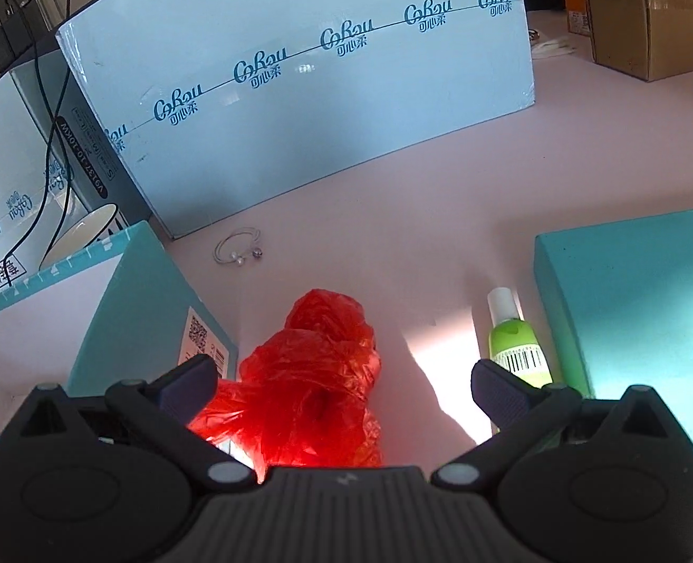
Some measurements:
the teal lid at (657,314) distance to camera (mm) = 148
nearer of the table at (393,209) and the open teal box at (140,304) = open teal box
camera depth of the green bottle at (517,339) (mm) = 185
